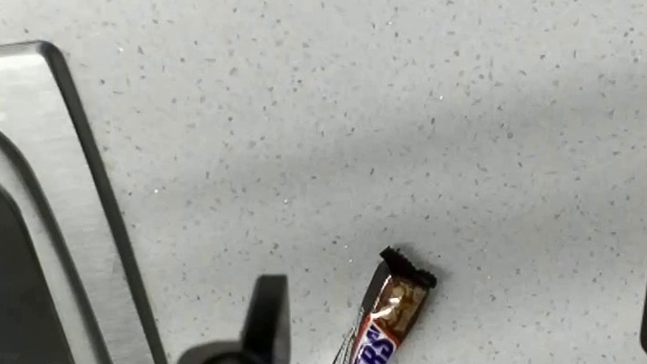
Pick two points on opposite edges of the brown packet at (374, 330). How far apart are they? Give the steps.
Actual size ≈ 2.6 cm
Edges: (356, 322), (401, 343)
Apparent size = √((401 − 356)² + (343 − 322)²) = 50 px
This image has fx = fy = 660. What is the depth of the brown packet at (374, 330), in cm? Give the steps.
Distance = focal length × actual size / apparent size = 660 × 2.6 / 50 = 34.3 cm
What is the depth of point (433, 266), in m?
0.361
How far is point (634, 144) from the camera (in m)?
0.347
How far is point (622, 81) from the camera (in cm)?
33.5
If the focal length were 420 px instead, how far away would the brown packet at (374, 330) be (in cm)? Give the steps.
Distance = focal length × actual size / apparent size = 420 × 2.6 / 50 = 21.8 cm
